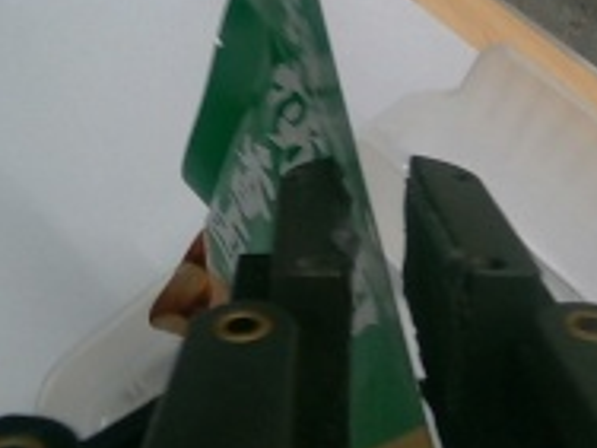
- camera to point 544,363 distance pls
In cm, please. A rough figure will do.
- ~7 centimetres
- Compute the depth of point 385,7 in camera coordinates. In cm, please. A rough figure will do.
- ~41 centimetres
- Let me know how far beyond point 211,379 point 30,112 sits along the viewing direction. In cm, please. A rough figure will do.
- ~30 centimetres
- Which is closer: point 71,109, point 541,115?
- point 541,115
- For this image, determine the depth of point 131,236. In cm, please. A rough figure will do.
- ~33 centimetres
